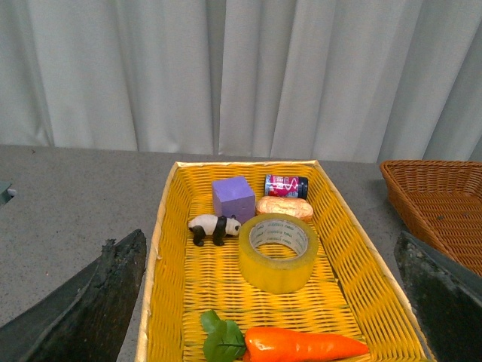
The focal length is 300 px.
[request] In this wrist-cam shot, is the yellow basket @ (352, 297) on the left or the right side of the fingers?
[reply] Right, I think.
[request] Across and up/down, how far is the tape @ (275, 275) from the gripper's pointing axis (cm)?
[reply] Shift 3.4 centimetres right and 22.2 centimetres down.
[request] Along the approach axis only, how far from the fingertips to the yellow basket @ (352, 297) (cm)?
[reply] About 18.7 centimetres along the axis.
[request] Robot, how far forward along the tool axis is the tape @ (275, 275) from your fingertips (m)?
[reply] 0.194 metres.
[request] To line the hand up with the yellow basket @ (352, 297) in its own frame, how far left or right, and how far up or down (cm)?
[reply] Go 13.6 centimetres right and 25.6 centimetres down.
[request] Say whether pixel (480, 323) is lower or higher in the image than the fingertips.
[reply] In the image, pixel (480, 323) appears lower than the fingertips.
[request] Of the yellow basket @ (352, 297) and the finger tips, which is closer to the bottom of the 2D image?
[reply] The yellow basket @ (352, 297) is closer to the bottom edge than the finger tips.
